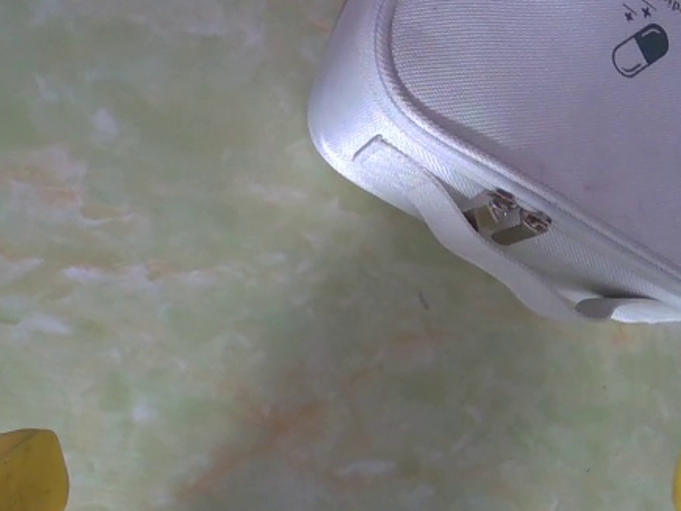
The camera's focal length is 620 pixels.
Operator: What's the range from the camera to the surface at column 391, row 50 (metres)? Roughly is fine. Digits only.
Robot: 0.23
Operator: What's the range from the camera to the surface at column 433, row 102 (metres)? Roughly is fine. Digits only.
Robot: 0.24
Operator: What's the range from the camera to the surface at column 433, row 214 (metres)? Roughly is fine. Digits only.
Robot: 0.29
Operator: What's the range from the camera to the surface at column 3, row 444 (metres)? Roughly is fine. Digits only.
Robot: 0.09
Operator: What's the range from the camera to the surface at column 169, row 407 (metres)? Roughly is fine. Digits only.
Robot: 0.28
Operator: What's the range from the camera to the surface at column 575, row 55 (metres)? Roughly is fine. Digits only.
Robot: 0.27
